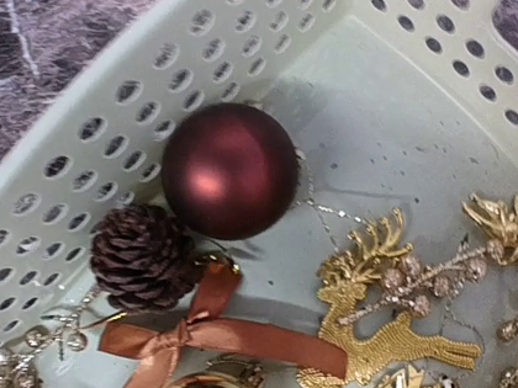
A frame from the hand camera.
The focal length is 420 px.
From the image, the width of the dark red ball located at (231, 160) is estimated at 0.047 m.
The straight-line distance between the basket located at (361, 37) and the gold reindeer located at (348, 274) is 0.108 m.
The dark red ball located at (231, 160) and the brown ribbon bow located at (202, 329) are 0.064 m apart.
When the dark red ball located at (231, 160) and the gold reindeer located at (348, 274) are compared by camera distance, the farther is the gold reindeer.
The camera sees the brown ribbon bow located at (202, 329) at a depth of 0.157 m.
